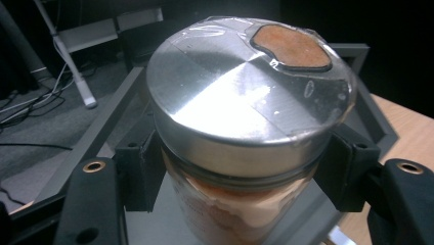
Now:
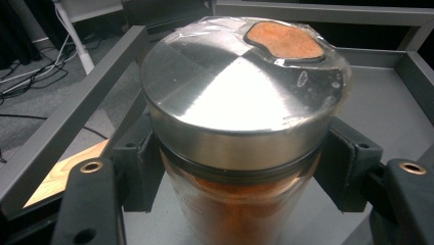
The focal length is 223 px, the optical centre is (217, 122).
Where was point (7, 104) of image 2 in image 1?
[6, 133]
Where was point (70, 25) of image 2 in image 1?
[67, 55]
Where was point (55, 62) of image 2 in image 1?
[53, 90]
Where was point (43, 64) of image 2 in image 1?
[41, 93]
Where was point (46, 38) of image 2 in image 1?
[44, 68]
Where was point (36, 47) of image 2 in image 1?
[34, 77]
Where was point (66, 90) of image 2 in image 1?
[63, 116]
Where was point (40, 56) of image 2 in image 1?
[38, 85]
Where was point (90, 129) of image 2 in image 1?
hidden
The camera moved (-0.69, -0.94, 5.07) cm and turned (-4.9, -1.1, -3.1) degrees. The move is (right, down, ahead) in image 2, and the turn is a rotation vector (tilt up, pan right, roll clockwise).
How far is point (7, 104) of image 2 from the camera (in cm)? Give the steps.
In image 1: (6, 133)
Lens distortion: small
With the camera's turn undone = (6, 133) rotated by (4.9, 1.1, 3.1) degrees = (14, 103)
Parallax in x = 14 - 7 = 7 px, too small to triangulate
Depth ≈ 143.5 cm
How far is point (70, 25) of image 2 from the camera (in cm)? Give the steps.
In image 1: (67, 55)
Lens distortion: small
With the camera's turn undone = (67, 55) rotated by (4.9, 1.1, 3.1) degrees = (73, 26)
Parallax in x = 73 - 70 = 3 px, too small to triangulate
Depth ≈ 167.1 cm
